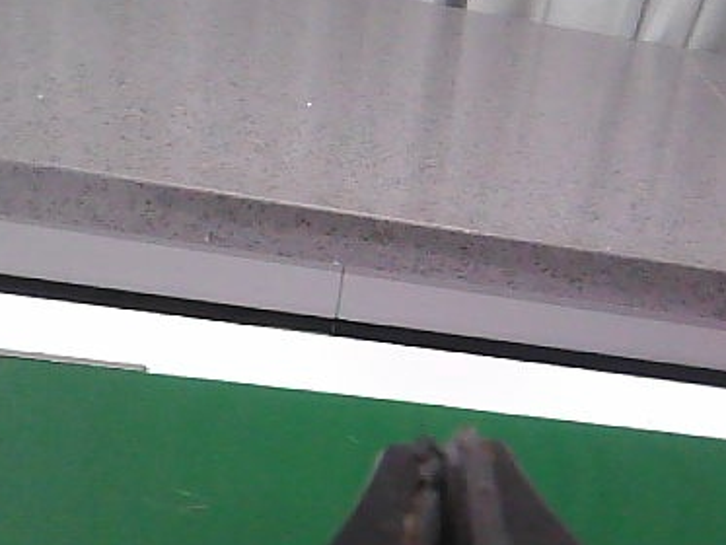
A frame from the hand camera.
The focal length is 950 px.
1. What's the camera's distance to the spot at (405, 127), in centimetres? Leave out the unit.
76.8
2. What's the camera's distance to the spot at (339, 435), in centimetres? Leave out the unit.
45.5
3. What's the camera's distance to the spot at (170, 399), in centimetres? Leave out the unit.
46.2
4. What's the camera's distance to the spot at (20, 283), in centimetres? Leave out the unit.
65.8
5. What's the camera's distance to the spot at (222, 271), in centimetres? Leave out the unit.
64.8
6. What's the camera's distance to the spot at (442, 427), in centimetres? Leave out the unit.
47.1
